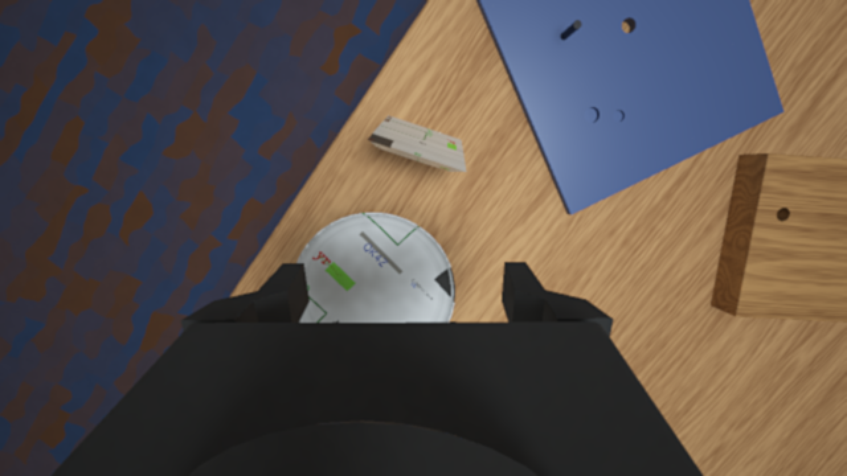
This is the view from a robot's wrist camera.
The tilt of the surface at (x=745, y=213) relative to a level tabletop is 90 deg.
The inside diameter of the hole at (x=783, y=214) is 11 millimetres.
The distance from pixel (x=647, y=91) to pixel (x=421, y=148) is 196 millimetres.
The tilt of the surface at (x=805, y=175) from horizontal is 0 deg.
